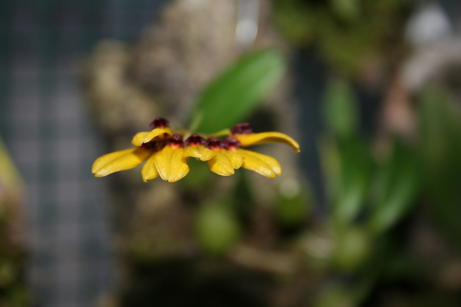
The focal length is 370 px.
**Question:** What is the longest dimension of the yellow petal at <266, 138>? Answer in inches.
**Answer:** 0.5 inches

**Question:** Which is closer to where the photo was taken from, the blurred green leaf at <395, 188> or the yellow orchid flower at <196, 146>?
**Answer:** the yellow orchid flower

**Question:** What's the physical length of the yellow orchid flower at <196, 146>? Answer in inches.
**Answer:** 1.3 inches

